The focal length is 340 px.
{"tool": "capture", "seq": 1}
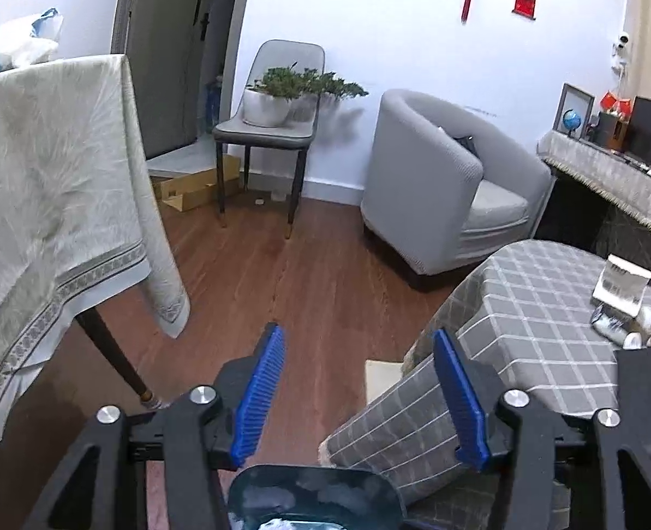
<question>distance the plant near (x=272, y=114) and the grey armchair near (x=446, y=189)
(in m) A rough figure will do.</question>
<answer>0.77 meters</answer>
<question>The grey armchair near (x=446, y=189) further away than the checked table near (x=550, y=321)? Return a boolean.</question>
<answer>true</answer>
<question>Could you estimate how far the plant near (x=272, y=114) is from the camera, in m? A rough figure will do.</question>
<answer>1.28 meters</answer>
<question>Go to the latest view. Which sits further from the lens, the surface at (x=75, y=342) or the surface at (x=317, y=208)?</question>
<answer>the surface at (x=317, y=208)</answer>
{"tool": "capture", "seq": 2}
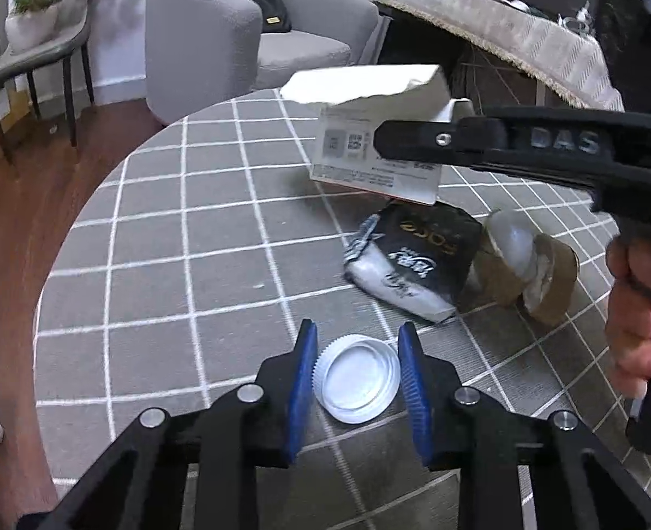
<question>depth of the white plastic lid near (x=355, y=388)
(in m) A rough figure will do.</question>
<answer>0.12 meters</answer>
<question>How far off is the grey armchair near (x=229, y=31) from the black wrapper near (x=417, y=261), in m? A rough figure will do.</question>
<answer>0.71 meters</answer>
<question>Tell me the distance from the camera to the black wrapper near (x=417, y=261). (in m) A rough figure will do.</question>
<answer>0.15 meters</answer>
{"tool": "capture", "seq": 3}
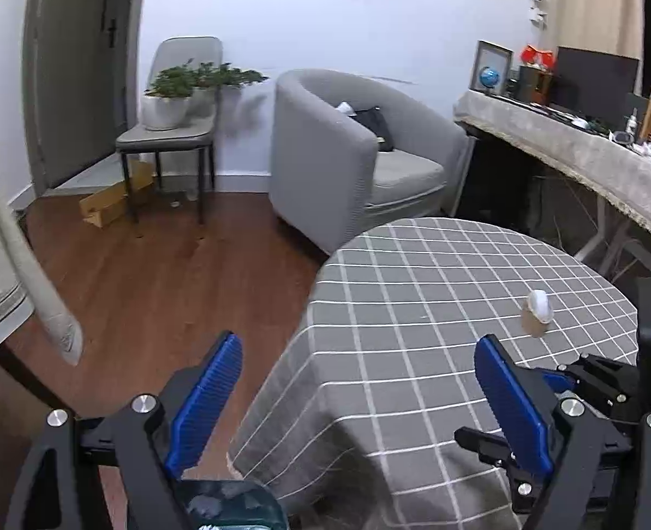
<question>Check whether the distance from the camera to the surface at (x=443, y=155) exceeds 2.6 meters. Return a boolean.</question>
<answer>false</answer>
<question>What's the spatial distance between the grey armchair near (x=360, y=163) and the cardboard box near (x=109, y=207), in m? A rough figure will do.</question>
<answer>1.21 meters</answer>
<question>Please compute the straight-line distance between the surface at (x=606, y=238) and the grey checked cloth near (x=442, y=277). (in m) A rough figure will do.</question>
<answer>1.21 meters</answer>
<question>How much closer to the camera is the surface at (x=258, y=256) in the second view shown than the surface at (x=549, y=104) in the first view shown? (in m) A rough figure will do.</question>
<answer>1.24 meters</answer>
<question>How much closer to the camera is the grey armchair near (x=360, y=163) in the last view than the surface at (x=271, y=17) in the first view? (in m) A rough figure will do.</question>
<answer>0.41 meters</answer>
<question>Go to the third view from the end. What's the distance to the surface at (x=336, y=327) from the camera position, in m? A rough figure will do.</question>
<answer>1.02 meters</answer>
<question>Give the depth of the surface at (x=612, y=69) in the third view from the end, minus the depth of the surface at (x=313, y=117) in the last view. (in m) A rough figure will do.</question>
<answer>0.19 meters</answer>
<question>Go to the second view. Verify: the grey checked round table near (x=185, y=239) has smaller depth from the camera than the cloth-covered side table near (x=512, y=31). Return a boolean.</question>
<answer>true</answer>
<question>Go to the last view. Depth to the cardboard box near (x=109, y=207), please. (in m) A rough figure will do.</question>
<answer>1.34 meters</answer>
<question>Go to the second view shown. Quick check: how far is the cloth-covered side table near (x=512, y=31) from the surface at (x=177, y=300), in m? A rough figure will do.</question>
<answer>1.09 meters</answer>
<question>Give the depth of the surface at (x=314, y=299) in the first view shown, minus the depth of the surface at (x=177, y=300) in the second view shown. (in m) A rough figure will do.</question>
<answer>0.98 meters</answer>
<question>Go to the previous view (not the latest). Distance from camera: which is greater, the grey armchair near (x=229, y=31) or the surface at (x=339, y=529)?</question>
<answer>the grey armchair near (x=229, y=31)</answer>
